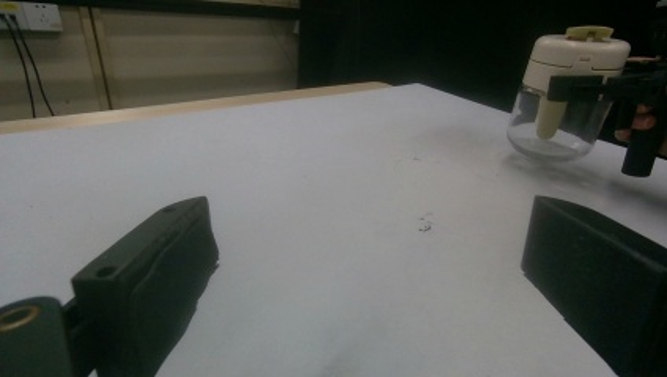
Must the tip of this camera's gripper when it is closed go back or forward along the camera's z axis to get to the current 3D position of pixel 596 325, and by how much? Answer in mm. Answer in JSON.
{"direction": "back", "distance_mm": 45}

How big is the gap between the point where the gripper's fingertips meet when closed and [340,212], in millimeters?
159

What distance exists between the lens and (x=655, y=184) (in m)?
0.406

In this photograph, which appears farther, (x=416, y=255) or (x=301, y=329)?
(x=416, y=255)

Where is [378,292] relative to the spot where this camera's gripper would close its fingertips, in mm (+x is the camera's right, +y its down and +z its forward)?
(17, 55, 92)

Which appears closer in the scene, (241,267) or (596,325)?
(596,325)

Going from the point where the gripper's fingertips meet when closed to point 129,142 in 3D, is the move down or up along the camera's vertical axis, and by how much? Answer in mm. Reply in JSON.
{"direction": "up", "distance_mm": 52}

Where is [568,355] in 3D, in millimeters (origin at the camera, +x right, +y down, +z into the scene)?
(128, 91, 184)

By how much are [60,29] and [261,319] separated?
1.427 m

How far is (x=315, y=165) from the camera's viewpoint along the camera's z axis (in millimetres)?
335

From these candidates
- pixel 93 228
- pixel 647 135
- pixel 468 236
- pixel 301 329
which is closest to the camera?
pixel 301 329

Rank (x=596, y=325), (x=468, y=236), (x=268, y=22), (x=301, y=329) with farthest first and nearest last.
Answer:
(x=268, y=22) > (x=468, y=236) > (x=301, y=329) > (x=596, y=325)

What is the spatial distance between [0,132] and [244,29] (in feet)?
4.591

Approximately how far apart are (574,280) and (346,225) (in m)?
0.190

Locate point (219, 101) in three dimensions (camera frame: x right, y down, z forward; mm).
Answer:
(-176, -135, 524)

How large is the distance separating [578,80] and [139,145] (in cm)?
41.0

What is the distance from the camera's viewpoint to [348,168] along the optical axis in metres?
0.338

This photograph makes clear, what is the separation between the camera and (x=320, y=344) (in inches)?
6.73

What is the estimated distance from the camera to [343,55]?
1423 mm

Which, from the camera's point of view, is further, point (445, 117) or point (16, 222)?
point (445, 117)

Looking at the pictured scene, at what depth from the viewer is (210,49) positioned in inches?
58.97

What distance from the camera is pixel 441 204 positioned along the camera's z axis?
30.3cm

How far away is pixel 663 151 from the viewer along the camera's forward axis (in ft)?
1.125

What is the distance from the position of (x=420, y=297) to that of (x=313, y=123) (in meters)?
0.278

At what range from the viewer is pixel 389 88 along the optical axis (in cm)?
62.6

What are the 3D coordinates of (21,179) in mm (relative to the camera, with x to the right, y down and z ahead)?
(-233, -7, 252)

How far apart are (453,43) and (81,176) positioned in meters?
0.870
